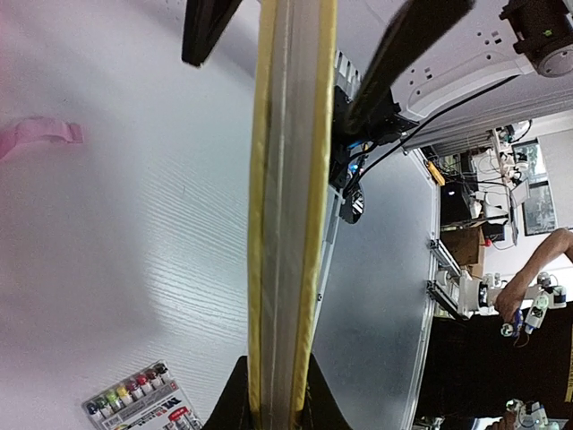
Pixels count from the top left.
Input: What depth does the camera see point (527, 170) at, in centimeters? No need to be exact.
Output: 210 cm
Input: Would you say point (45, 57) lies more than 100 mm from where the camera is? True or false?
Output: true
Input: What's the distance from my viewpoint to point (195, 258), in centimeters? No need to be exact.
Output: 32 cm
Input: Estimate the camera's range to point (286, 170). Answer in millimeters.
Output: 56 mm
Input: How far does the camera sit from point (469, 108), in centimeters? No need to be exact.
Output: 54 cm
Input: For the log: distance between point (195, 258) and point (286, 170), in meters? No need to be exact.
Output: 0.29 m
